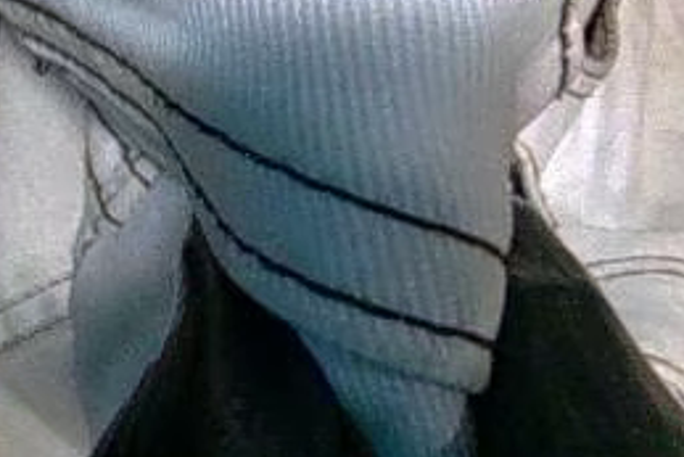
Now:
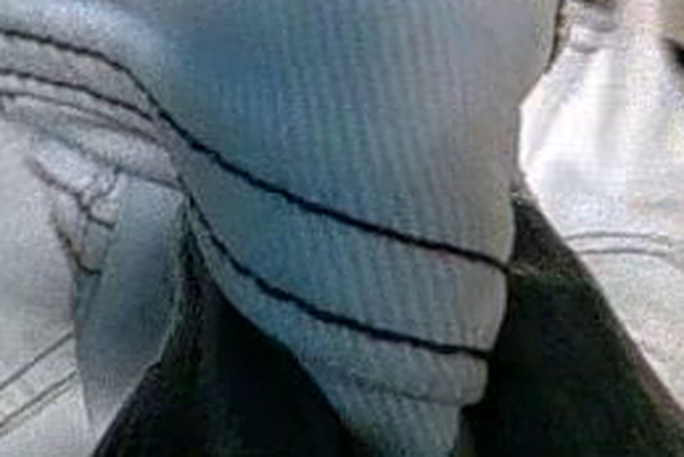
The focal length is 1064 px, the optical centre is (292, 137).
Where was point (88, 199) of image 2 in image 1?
moved
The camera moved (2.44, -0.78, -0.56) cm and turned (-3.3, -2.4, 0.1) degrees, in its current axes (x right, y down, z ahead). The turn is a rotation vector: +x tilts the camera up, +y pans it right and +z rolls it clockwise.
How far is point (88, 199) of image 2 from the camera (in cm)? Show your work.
In image 1: it moved, so can't triangulate
Estimated depth ≈ 10.7 cm
